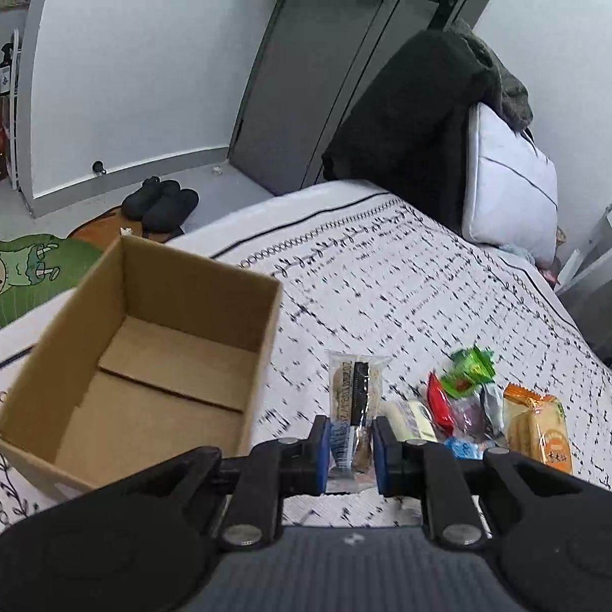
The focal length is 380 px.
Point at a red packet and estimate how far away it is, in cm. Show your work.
Position in the image: (440, 405)
Edges: (429, 375), (448, 435)
Size in the image = sqrt((448 - 429)^2 + (435 - 375)^2) = 63 px
Actual size: about 6.5 cm
Depth = focal length * actual size / size in the image = 380 * 6.5 / 63 = 39.2 cm
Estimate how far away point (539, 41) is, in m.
0.709
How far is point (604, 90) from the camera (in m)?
0.677
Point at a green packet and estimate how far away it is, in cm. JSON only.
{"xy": [472, 370], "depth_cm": 38.9}
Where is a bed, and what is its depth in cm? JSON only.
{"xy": [407, 262], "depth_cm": 55.3}
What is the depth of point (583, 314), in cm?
99.1
